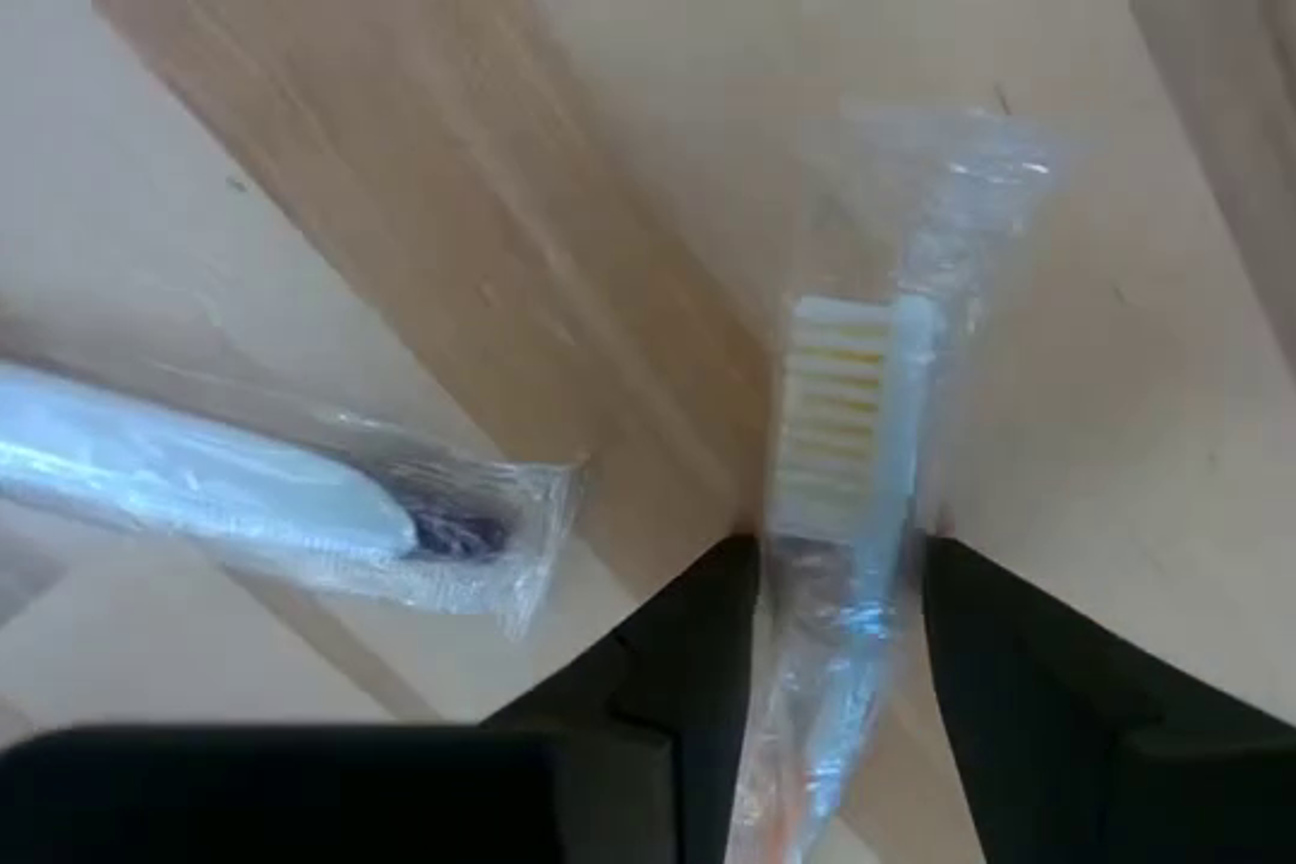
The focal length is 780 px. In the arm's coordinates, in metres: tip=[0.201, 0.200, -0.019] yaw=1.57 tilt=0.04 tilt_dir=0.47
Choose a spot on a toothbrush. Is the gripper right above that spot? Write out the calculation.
Toothbrush: at (104, 457)
Spot straight below the gripper: (836, 566)
Error right in the picture ≈ -0.090 m
Error up in the picture ≈ 0.021 m
Picture right, in the arm's axes = (cos(yaw), sin(yaw)) = (cos(1.57), sin(1.57)) = (0.001, 1.000)
Picture up, in the arm's axes = (-sin(yaw), cos(yaw)) = (-1.000, 0.001)
Move = error right × picture right + error up × picture up = -0.090 × (0.001, 1.000) + 0.021 × (-1.000, 0.001) = (-0.021, -0.090) m
Goal = tip + move = (0.201, 0.200) + (-0.021, -0.090) = (0.180, 0.110) m
Length of the move = √((-0.021)² + (-0.090)²) = 0.092 m
Lined up (within 0.02 m)? 0.092 ≥ 0.02, so no
